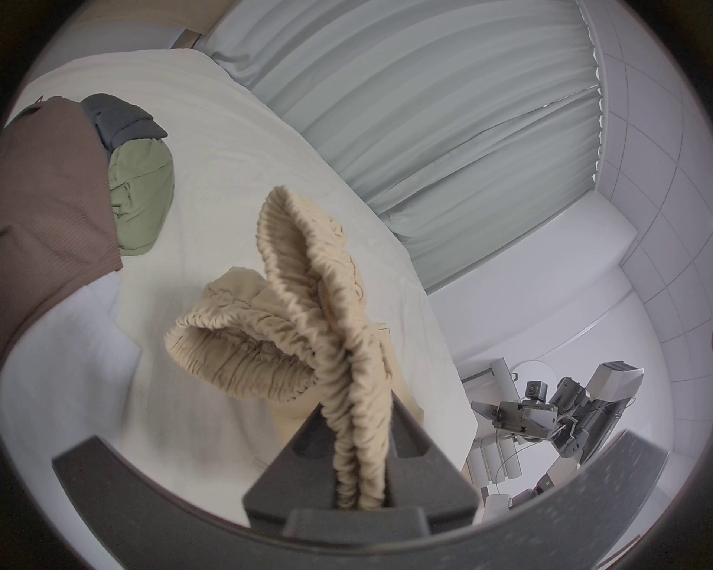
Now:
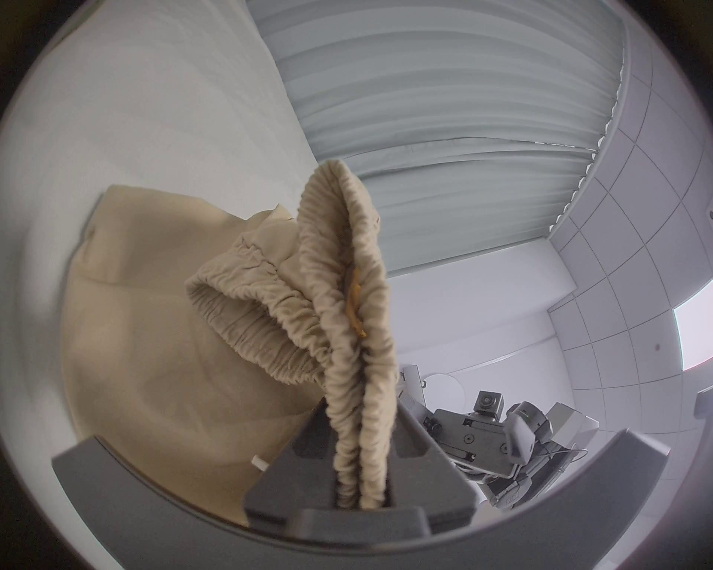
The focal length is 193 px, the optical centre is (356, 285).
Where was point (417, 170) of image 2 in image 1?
[451, 178]
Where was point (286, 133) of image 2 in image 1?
[341, 196]
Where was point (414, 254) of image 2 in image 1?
[473, 251]
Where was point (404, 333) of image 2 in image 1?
[484, 329]
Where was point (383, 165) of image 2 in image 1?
[421, 185]
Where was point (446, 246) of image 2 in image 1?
[501, 233]
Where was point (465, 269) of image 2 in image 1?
[527, 249]
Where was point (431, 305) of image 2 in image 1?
[504, 295]
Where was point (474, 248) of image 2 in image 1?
[529, 225]
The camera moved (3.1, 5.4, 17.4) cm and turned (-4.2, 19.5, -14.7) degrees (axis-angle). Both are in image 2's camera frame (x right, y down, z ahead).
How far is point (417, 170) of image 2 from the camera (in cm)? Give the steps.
Same point in image 1: (451, 178)
Lens distortion: too large to triangulate
Estimated depth ≈ 110.7 cm
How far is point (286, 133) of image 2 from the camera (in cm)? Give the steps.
Same point in image 1: (341, 196)
Lens distortion: too large to triangulate
Estimated depth ≈ 54.7 cm
